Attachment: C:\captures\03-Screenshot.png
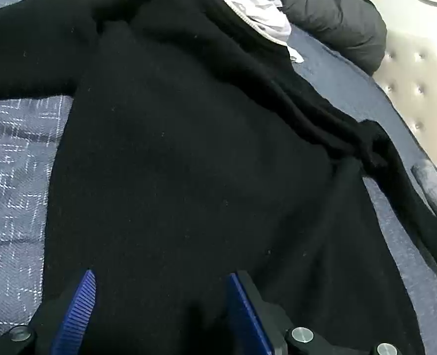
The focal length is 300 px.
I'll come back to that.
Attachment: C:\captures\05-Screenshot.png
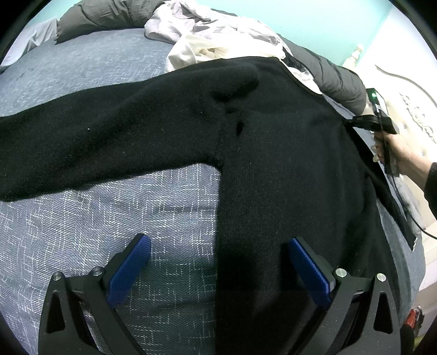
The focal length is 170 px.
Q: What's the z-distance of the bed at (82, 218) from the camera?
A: That's 83 mm.
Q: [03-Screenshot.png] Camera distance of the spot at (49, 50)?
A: Around 173 mm.
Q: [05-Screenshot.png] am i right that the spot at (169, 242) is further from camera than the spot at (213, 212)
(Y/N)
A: N
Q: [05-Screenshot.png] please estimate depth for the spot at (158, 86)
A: 127 mm.
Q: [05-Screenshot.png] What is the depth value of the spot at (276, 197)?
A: Maybe 129 mm.
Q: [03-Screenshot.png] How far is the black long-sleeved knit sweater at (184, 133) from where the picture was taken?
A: Around 214 mm.
